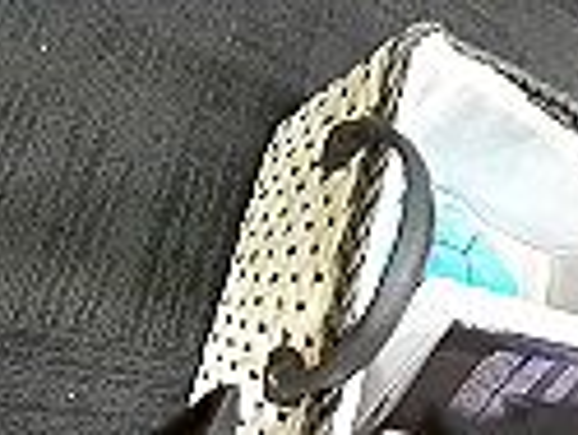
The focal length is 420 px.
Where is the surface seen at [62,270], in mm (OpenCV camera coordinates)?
(-160, 38, 291)

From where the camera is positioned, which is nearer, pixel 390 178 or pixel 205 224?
pixel 390 178

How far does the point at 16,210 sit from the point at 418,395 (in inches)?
11.81

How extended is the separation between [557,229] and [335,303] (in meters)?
0.319

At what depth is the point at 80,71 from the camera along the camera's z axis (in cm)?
31.9

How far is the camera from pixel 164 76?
34.7cm

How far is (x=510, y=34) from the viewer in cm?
56.6

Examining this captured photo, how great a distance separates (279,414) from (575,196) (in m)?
0.301

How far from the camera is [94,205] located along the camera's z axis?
0.307 metres

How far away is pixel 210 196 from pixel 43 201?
0.121m

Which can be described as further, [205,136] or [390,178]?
[205,136]

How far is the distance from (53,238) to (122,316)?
74 mm

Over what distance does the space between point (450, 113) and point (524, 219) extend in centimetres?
19.1

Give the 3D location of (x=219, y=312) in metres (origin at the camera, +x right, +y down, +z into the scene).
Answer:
(-0.055, 0.075, 0.325)

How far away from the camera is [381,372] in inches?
10.59

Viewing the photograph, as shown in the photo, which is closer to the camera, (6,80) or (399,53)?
(399,53)

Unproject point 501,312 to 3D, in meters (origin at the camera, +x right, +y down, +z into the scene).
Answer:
(0.139, 0.062, 0.268)

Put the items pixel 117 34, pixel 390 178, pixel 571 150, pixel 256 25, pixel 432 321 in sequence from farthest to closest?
pixel 256 25 > pixel 117 34 > pixel 571 150 > pixel 432 321 > pixel 390 178

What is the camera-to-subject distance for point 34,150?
0.297 metres

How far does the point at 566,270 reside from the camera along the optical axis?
1.507 ft

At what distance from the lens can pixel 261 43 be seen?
0.393m

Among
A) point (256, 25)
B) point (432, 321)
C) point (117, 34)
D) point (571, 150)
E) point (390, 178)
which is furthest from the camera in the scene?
point (256, 25)

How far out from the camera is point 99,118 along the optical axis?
0.320 meters
